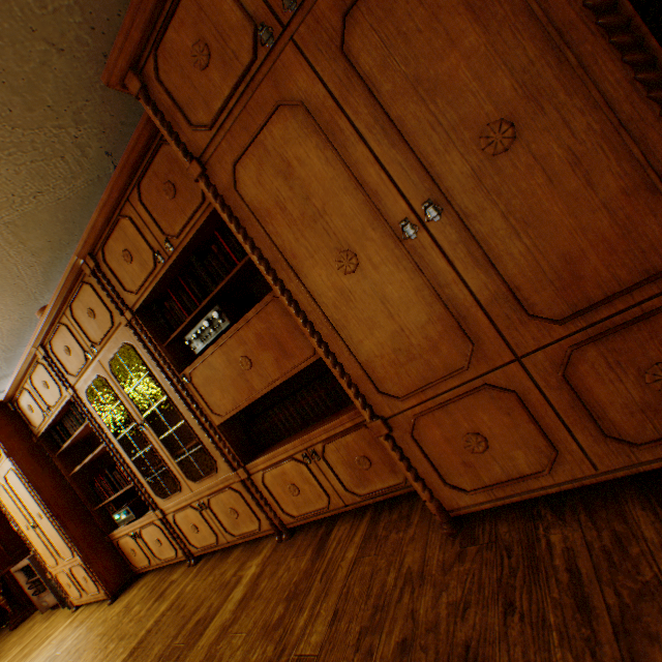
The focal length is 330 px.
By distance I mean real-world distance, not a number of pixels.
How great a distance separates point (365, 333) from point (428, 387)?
336mm

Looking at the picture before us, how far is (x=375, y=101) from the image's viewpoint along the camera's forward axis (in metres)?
1.11

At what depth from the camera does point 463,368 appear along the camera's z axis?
1.26 meters

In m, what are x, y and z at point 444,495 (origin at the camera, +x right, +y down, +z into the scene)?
(0.51, 0.74, 1.48)

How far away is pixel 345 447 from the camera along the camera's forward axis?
6.47ft

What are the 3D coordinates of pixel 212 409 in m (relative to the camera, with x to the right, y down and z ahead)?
(-0.85, 0.56, 2.38)

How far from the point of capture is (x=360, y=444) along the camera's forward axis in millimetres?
1921

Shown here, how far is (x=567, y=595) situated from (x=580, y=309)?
2.86ft

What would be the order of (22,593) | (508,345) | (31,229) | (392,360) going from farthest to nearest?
(22,593) > (31,229) > (392,360) > (508,345)

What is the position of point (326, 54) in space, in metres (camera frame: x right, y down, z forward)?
(-0.02, -0.96, 1.14)

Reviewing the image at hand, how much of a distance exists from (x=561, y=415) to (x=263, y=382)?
1.55 metres

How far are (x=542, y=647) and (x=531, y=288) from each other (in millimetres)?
1044

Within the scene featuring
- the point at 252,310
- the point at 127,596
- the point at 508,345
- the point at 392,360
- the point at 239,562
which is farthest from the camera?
the point at 127,596

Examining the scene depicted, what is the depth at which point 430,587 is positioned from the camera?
4.32ft

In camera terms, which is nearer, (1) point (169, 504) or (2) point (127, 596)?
(1) point (169, 504)

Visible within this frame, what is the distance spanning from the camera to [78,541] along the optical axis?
3670mm

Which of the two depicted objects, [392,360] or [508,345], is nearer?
[508,345]

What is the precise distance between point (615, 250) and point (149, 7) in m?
1.91

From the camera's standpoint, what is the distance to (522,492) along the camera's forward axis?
4.35 feet

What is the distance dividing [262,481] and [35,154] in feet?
9.01

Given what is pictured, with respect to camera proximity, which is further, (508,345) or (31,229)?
(31,229)

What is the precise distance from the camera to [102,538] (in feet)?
12.6

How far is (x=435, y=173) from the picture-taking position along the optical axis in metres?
1.11
